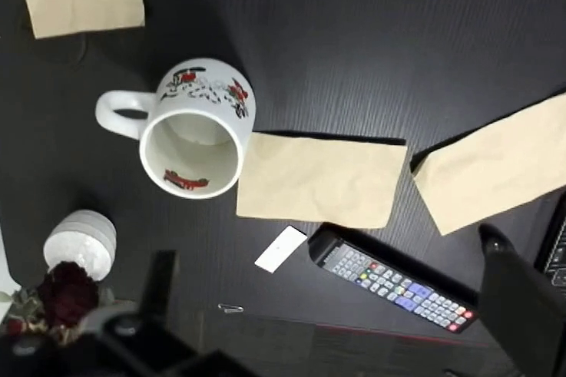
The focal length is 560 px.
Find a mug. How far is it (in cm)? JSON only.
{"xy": [192, 132], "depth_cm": 57.3}
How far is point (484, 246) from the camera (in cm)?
63.1
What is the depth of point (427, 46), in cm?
51.0
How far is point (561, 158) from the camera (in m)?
0.561
